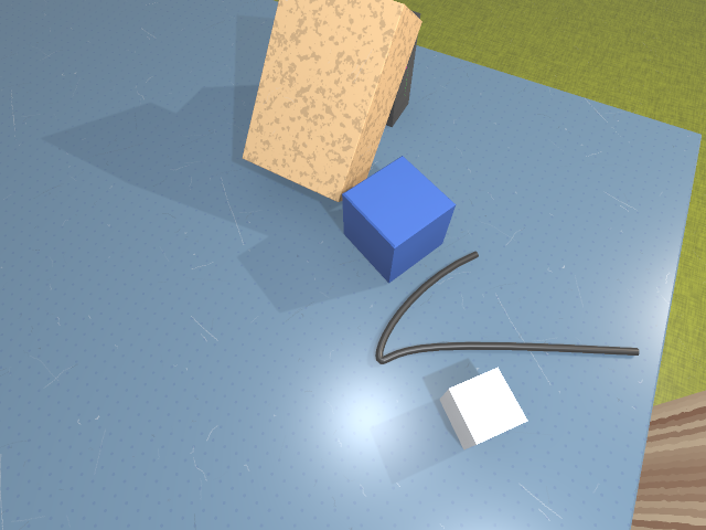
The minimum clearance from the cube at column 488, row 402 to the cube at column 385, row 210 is 0.088 m.
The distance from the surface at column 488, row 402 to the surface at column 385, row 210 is 0.134 m.
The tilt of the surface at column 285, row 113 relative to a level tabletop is 48 degrees.
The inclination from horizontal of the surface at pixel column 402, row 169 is 0 degrees.
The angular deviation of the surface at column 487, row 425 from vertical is 90 degrees.
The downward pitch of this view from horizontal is 62 degrees.
